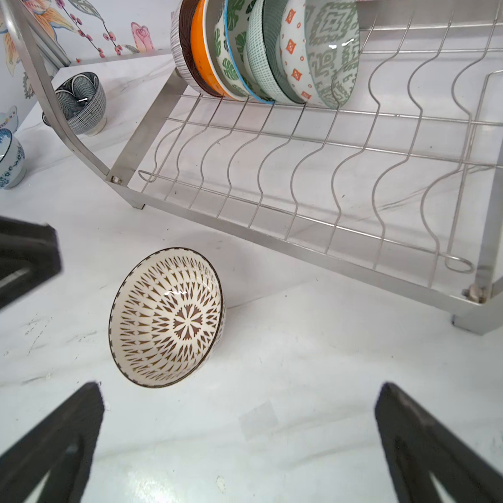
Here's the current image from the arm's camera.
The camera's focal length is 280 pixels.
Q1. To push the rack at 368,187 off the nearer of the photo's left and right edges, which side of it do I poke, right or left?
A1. Left.

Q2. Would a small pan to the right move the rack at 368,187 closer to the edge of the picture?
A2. No.

